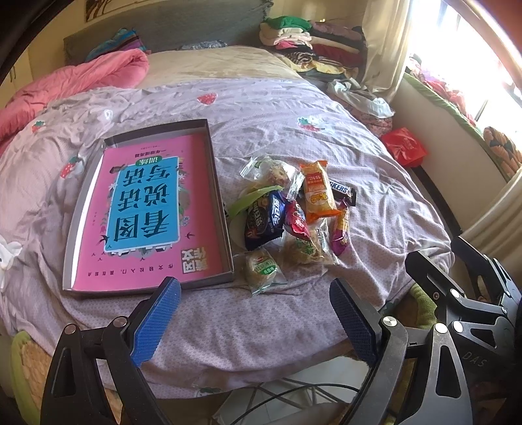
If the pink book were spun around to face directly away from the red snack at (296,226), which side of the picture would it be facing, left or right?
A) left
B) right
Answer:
A
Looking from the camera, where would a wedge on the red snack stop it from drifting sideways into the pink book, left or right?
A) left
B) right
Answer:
A
